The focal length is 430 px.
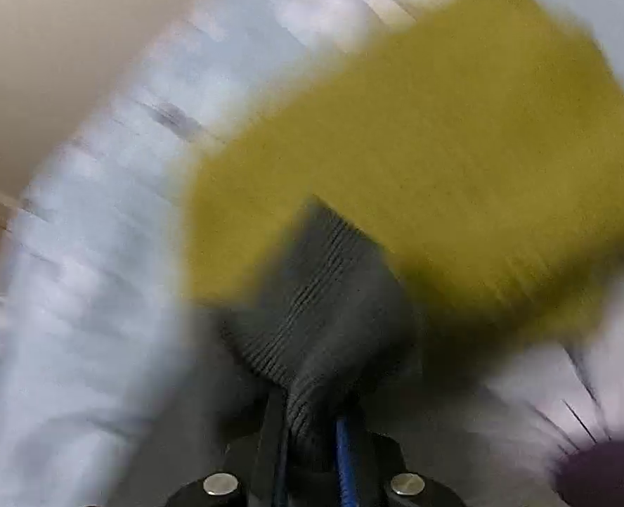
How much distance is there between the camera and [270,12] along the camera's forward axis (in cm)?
41.0

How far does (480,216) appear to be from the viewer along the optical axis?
0.152 meters

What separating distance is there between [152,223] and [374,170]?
26.4cm

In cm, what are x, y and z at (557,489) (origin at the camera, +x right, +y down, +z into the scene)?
(9.1, 8.4, 12.3)

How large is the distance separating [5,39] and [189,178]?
1.897 meters

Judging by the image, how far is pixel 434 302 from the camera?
5.98 inches

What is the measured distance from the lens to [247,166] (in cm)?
25.1

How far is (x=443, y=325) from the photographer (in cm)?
15.1

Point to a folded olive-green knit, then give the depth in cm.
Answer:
(439, 157), 17.3 cm

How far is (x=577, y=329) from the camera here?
13.4cm

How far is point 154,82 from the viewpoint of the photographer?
57.0 cm

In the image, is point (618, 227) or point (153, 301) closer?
point (618, 227)

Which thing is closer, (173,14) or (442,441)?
(442,441)

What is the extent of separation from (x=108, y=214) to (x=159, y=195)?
12.2cm

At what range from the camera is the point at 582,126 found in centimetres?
13.1

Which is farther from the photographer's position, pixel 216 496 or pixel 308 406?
pixel 308 406

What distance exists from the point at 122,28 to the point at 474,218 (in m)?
1.780

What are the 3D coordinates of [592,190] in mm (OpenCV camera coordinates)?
(95, -23, 124)
